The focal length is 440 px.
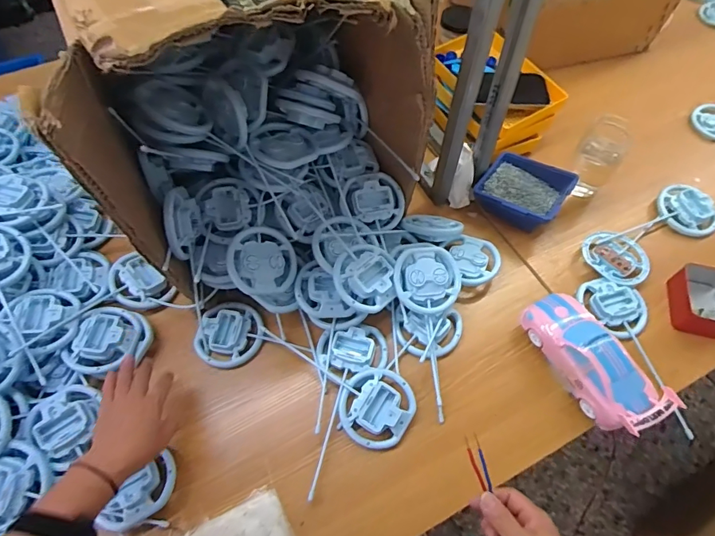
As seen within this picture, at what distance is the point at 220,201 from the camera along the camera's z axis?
656mm

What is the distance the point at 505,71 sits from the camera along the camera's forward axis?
0.602m

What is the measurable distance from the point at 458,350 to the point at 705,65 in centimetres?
87.2

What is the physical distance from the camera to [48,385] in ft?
2.066

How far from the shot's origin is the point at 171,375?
605 mm

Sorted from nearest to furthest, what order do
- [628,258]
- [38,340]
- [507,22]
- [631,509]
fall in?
[507,22], [38,340], [628,258], [631,509]

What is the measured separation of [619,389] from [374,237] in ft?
1.273

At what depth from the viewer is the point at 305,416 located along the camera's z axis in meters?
0.634

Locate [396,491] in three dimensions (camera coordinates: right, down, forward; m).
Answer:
(0.050, 0.288, 0.571)

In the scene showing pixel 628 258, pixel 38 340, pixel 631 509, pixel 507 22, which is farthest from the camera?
pixel 631 509

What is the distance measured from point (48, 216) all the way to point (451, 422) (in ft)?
2.283

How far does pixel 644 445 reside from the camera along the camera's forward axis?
3.996 ft

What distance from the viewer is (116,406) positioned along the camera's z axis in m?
0.525

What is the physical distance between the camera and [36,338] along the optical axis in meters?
0.609

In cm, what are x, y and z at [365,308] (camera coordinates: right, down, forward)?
(1.2, 5.8, 64.2)

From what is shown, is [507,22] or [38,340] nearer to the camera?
[507,22]

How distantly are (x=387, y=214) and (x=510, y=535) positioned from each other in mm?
450

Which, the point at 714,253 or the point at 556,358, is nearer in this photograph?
the point at 556,358

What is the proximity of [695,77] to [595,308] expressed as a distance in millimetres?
641

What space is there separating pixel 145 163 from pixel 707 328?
2.765 ft

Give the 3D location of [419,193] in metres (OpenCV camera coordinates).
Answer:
(0.114, -0.137, 0.812)

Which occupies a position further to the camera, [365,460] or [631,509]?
[631,509]

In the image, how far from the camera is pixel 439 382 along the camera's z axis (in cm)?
63.5
